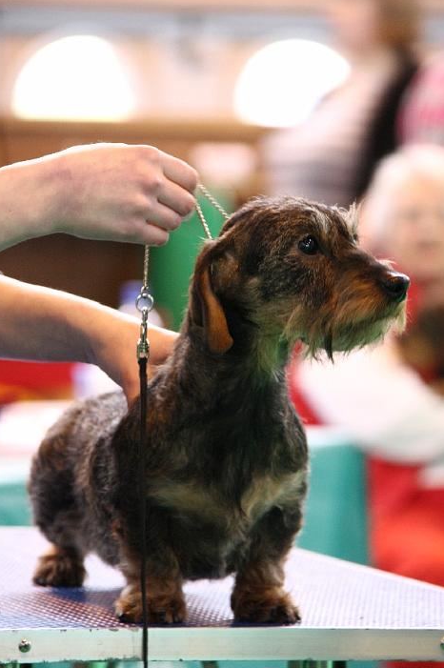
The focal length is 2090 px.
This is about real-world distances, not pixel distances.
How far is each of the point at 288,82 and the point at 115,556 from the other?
514 inches

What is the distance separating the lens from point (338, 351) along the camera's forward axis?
2284 mm

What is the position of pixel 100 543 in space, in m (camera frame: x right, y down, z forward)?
(-0.15, 0.26, 2.55)

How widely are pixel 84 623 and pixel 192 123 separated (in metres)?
11.2

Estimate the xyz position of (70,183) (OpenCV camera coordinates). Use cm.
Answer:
(-16, -16, 216)

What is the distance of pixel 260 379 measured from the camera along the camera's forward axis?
234 centimetres

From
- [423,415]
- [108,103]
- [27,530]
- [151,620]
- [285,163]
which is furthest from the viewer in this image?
[108,103]

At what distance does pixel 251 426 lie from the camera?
90.5 inches

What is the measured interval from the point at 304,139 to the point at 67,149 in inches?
177

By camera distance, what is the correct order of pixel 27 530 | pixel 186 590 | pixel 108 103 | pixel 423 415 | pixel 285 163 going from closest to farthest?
1. pixel 186 590
2. pixel 27 530
3. pixel 423 415
4. pixel 285 163
5. pixel 108 103

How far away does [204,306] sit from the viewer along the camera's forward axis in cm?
230

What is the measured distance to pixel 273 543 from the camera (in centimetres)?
243

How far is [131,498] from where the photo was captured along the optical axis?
2319mm

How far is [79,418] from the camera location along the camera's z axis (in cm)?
278

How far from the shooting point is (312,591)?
2702 mm

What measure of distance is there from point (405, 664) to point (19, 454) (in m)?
1.41

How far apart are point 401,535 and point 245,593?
8.19 ft

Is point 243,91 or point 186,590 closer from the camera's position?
point 186,590

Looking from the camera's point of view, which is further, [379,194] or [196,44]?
[196,44]

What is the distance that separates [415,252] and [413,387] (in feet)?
1.26

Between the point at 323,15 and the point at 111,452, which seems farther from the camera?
the point at 323,15

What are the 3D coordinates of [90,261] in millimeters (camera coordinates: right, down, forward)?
(-673, -370, 10682)

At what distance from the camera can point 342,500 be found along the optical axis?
474 cm
